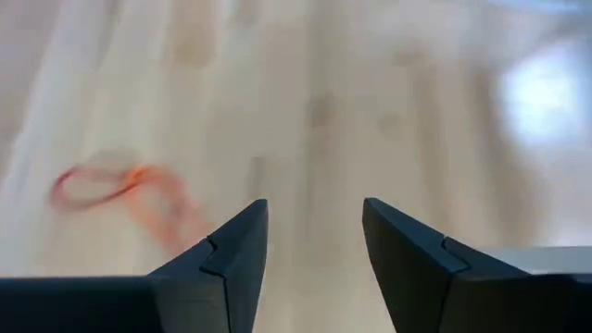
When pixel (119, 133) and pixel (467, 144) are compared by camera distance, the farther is pixel (467, 144).
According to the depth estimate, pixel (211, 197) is 24.4 cm from the camera.
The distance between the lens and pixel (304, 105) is 28.3 cm.
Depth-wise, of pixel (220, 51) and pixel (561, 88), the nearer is pixel (220, 51).
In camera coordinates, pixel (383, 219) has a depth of 8.9 cm.
